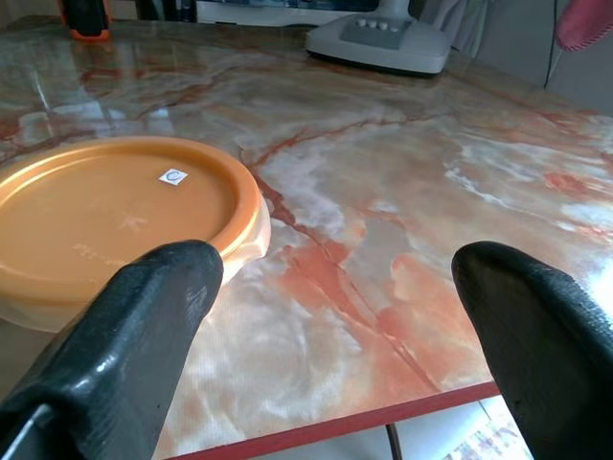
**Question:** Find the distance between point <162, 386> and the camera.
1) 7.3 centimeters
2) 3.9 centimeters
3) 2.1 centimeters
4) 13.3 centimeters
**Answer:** 1

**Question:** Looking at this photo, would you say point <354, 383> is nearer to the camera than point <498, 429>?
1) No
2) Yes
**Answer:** 2

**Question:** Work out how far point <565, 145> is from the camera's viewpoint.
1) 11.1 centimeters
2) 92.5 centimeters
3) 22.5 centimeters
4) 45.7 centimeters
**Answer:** 4

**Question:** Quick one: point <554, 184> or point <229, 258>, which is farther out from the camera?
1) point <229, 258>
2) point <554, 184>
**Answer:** 2

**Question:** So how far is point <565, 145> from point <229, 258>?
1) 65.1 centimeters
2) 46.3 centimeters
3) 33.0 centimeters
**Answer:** 2

